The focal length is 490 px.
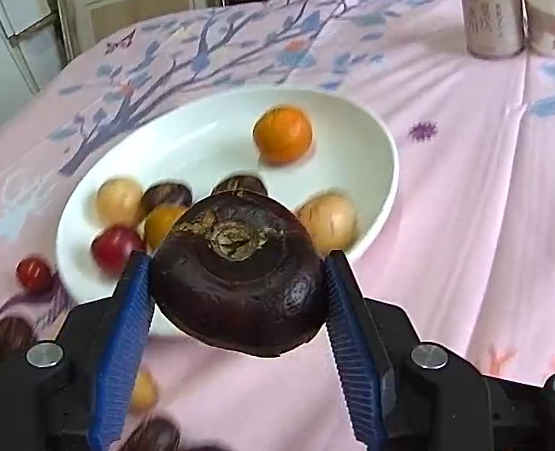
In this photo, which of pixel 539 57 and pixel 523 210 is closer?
pixel 523 210

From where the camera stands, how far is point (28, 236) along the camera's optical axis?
1.358 ft

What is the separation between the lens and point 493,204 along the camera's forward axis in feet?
1.003

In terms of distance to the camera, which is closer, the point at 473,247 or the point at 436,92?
the point at 473,247

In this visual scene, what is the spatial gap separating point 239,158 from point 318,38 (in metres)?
0.245

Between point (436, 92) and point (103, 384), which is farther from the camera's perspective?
point (436, 92)

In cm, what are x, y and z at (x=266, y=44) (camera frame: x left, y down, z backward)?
(1.2, -22.9, -59.1)

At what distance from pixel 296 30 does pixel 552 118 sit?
365 mm

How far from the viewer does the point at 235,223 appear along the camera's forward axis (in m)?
0.120

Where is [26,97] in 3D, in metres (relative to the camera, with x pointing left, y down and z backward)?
(0.872, -0.420, -1.490)

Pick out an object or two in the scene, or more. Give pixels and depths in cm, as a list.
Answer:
- dark purple-brown fruit [241,284]: 11.1 cm
- plate [348,140]: 37.2 cm
- drink can [492,7]: 40.2 cm
- paper cup [553,7]: 37.1 cm

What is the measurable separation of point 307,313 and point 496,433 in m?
0.054

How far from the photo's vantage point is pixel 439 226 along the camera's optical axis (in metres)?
0.308

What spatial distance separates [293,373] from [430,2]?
1.674 feet

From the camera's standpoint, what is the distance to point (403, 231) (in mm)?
316

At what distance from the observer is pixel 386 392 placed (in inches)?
3.00

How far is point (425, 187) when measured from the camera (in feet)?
1.112

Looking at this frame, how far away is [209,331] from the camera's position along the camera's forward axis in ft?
0.368
